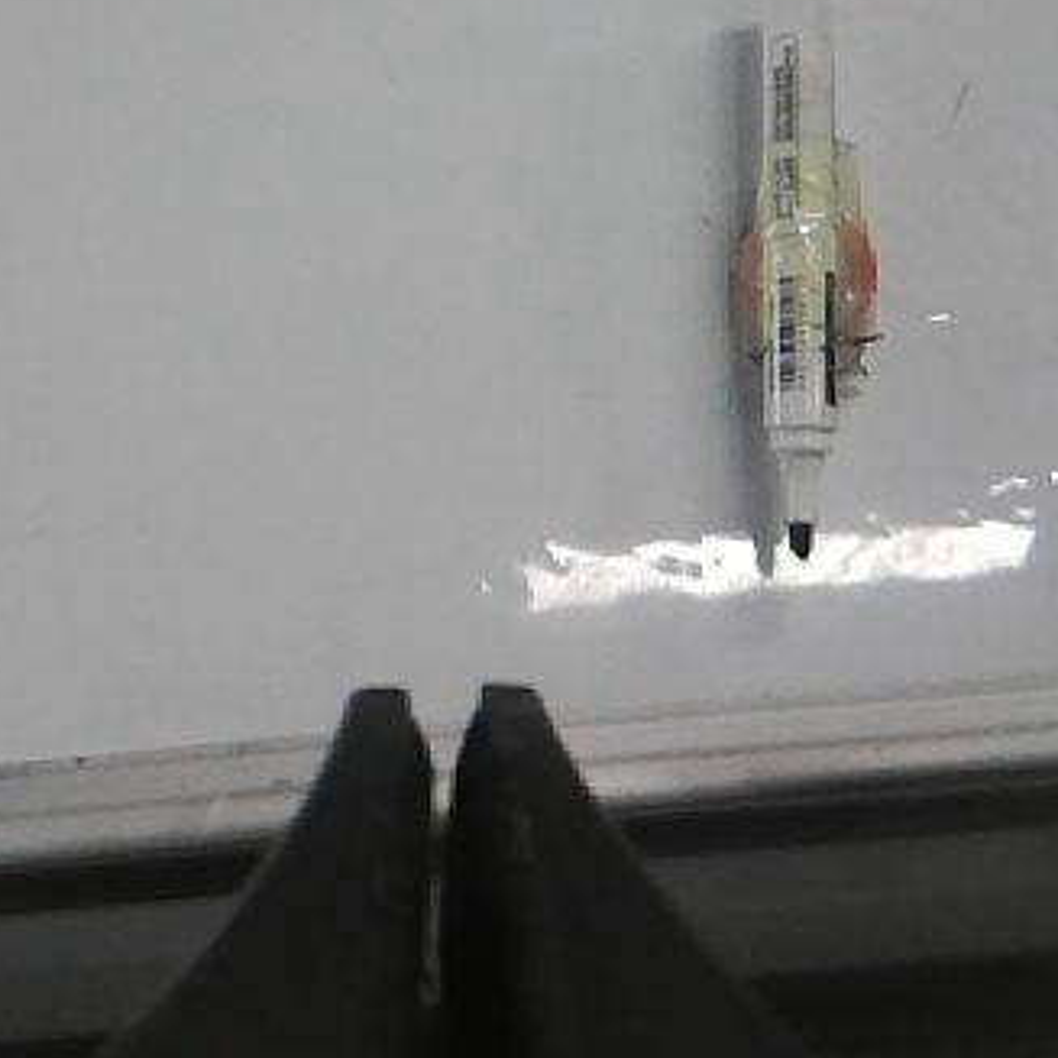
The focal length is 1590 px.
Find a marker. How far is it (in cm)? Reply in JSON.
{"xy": [804, 169], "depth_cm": 33.1}
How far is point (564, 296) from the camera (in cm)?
35.0
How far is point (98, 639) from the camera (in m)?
0.331
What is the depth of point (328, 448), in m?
0.341
